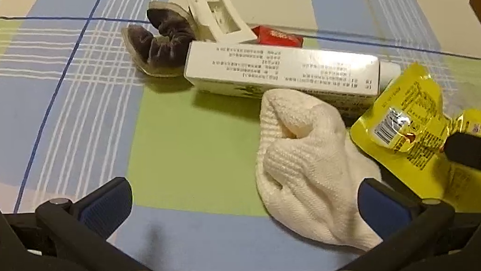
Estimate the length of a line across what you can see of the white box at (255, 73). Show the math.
Real span ≈ 12.5 cm
Opposite edges: (186, 65), (379, 88)
Span in the image = √((379 − 186)² + (88 − 65)²) = 194 px
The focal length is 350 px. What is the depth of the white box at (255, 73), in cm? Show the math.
Depth = focal length × real span ÷ span in the image = 350 × 12.5 ÷ 194 = 22.6 cm
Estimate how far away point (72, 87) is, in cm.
25.2
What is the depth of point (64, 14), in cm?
30.5
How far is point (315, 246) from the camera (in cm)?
19.7
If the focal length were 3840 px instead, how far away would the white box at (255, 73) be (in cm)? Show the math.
Depth = focal length × real span ÷ span in the image = 3840 × 12.5 ÷ 194 = 247.4 cm
